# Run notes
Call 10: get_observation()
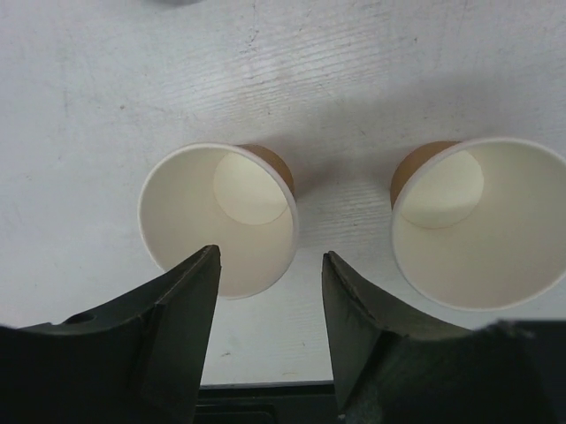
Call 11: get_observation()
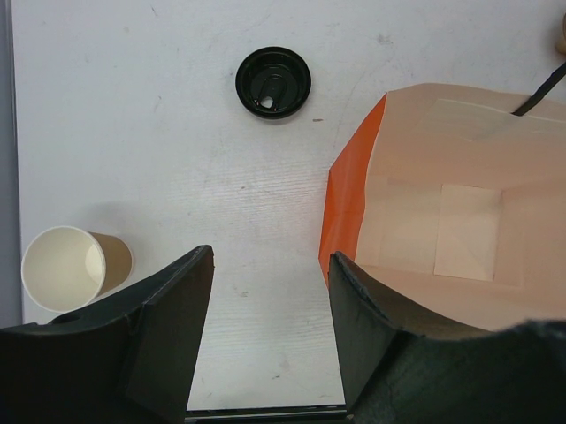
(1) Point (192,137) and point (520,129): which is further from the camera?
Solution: Point (192,137), by depth.
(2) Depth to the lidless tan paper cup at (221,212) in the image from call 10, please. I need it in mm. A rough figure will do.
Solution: Looks like 276 millimetres.
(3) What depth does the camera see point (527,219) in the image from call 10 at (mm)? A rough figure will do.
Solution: Depth: 187 millimetres.
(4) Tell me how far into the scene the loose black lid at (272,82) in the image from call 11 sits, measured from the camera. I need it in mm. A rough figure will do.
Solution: Around 427 millimetres.
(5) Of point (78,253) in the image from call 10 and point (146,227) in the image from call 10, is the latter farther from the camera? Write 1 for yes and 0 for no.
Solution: 0
